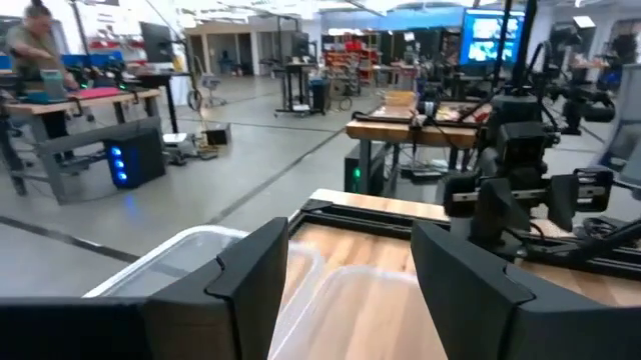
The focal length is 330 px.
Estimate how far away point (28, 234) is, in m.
2.327
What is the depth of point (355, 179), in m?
2.199
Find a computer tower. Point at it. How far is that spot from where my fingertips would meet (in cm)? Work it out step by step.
Where the fingertips would meet: pixel (352, 238), depth ≈ 11.0 cm
Computer tower: pixel (134, 150), depth ≈ 301.1 cm
Forward = object depth − fingertip depth = 301.1 − 11.0 = 290.1 cm
Right of the fingertips ≈ -176.5 cm
Down from the fingertips ≈ -31.6 cm
Total distance = √(forward² + right² + down²) = √(290.1² + (-176.5)² + (-31.6)²) = 341.0 cm
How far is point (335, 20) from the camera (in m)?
5.357
